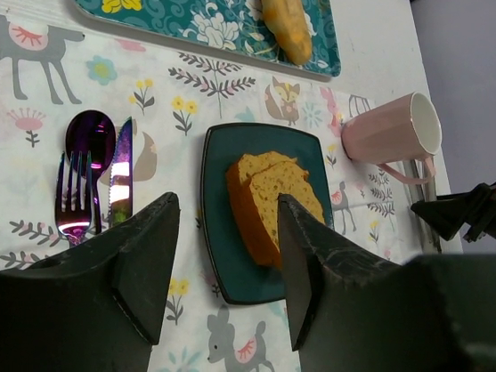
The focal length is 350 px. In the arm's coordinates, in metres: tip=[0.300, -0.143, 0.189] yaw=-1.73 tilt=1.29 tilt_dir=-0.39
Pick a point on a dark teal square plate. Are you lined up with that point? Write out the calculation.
Dark teal square plate: at (248, 283)
Spot straight below the gripper: (96, 236)
Gap right in the image ≈ 0.140 m
Gap up in the image ≈ -0.035 m
Image right, in the arm's axes = (cos(yaw), sin(yaw)) = (cos(-1.73), sin(-1.73)) = (-0.159, -0.987)
Image up, in the arm's axes = (-sin(yaw), cos(yaw)) = (0.987, -0.159)
Move = gap right × image right + gap up × image up = 0.140 × (-0.159, -0.987) + (-0.035) × (0.987, -0.159) = (-0.057, -0.133) m
Goal = tip + move = (0.300, -0.143) + (-0.057, -0.133) = (0.243, -0.276) m
Distance to move = √((-0.057)² + (-0.133)²) = 0.145 m
Lined up (within 0.02 m)? 0.145 ≥ 0.02, so no
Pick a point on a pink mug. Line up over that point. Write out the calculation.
Pink mug: at (400, 131)
Spot straight below the gripper: (96, 236)
Gap right in the image ≈ 0.313 m
Gap up in the image ≈ 0.141 m
Image right, in the arm's axes = (cos(yaw), sin(yaw)) = (cos(-1.73), sin(-1.73)) = (-0.159, -0.987)
Image up, in the arm's axes = (-sin(yaw), cos(yaw)) = (0.987, -0.159)
Move = gap right × image right + gap up × image up = 0.313 × (-0.159, -0.987) + 0.141 × (0.987, -0.159) = (0.089, -0.331) m
Goal = tip + move = (0.300, -0.143) + (0.089, -0.331) = (0.389, -0.474) m
Distance to move = √(0.089² + (-0.331)²) = 0.343 m
Lined up before the move (within 0.02 m)? 0.343 ≥ 0.02, so no
